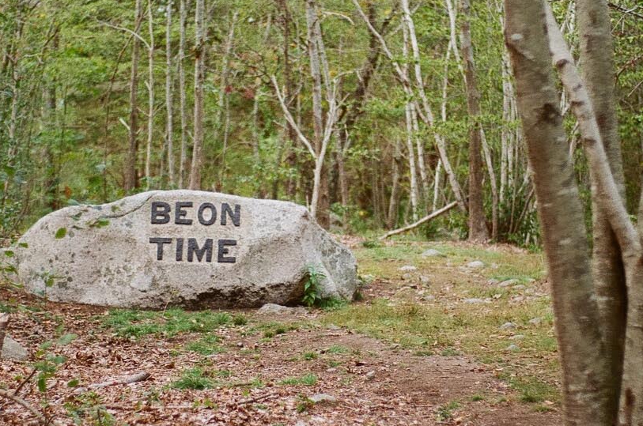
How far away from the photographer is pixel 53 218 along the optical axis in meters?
10.3

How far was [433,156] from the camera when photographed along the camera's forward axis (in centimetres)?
2442

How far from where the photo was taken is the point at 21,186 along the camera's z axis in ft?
14.3

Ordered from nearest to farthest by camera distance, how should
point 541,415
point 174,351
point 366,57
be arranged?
point 541,415, point 174,351, point 366,57

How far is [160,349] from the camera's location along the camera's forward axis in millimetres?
7880

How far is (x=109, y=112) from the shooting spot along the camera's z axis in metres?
24.0

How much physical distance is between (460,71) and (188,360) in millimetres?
12948

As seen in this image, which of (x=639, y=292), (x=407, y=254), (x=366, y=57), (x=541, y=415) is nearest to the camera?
(x=639, y=292)

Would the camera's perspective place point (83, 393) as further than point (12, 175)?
Yes

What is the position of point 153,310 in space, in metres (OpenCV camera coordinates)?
(-2.03, 1.17, 10.07)

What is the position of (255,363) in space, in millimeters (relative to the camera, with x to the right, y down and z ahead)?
(-583, 1315, 7316)

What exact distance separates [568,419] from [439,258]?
33.1 ft

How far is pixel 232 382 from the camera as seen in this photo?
21.3 ft

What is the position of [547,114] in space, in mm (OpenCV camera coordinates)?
(946, -413, 3571)

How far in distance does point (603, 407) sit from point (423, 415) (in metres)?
2.20

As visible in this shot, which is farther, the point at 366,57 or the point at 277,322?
the point at 366,57

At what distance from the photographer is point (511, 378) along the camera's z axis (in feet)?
21.5

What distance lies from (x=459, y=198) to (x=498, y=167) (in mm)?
1942

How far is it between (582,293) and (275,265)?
6.87m

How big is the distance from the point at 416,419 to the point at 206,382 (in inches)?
66.9

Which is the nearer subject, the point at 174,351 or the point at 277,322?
the point at 174,351

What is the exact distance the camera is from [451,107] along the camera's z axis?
20983 millimetres

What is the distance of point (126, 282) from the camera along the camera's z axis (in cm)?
1021
